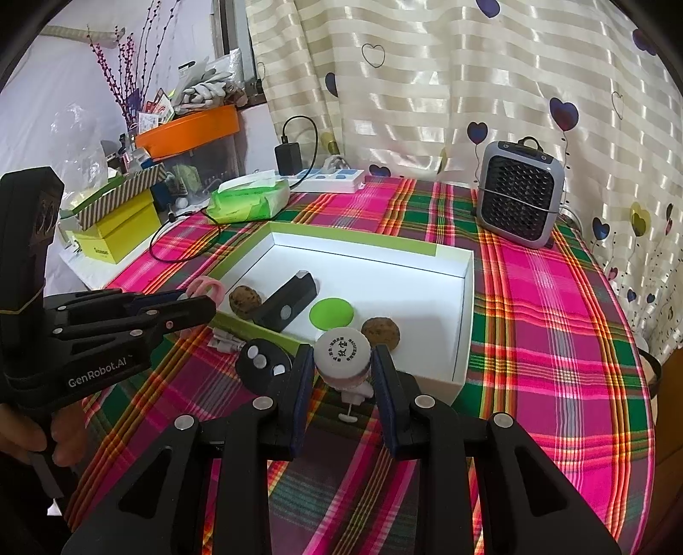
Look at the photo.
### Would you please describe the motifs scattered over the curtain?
Hearts

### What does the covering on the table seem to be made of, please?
Woven fabric

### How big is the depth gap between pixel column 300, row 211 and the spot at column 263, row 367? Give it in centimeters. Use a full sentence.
The additional distance from the camera to pixel column 300, row 211, beyond the spot at column 263, row 367, is 23.9cm.

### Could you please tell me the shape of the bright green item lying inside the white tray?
Round and flat

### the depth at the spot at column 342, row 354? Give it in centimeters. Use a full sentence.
Along the camera's viewing axis, the spot at column 342, row 354 is 11.8cm out.

